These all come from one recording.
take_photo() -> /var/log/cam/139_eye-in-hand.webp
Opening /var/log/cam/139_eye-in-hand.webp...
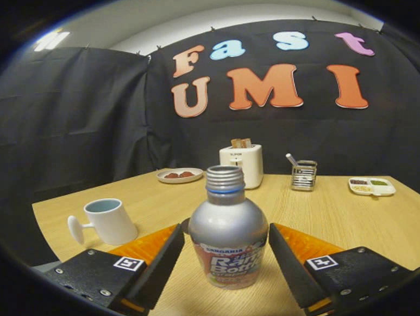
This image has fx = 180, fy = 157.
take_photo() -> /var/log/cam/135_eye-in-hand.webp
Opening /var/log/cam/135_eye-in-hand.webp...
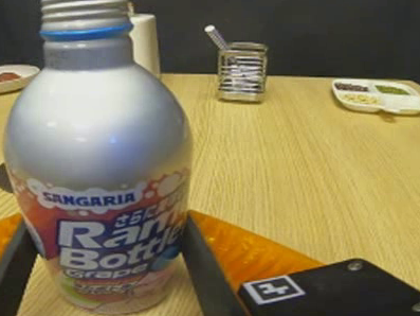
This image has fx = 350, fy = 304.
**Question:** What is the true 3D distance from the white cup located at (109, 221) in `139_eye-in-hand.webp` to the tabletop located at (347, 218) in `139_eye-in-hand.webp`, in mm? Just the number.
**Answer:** 438

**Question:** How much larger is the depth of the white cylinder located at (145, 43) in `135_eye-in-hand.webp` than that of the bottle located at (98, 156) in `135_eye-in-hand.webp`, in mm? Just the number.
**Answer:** 439

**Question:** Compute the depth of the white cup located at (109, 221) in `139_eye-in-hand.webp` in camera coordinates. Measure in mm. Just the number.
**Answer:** 236

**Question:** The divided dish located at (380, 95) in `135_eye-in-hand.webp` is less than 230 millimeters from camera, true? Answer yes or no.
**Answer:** No.

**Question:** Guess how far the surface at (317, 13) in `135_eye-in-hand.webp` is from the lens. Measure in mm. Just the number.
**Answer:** 714

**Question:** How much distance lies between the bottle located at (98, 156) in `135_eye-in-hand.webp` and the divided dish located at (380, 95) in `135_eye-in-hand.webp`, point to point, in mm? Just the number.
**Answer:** 534

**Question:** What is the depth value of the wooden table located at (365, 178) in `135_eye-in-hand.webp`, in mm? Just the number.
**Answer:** 308

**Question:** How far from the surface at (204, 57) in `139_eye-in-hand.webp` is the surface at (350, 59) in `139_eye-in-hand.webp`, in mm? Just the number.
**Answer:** 754

